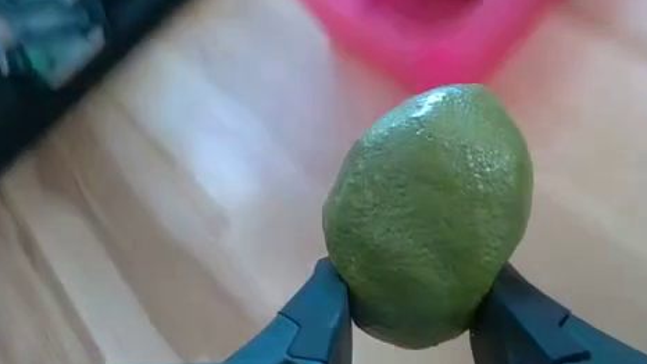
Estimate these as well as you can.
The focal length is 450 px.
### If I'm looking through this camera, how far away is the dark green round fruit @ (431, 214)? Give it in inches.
3.2

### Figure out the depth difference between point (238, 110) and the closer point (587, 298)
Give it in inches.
4.7

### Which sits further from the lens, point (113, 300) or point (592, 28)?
point (113, 300)

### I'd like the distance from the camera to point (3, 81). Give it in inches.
13.1

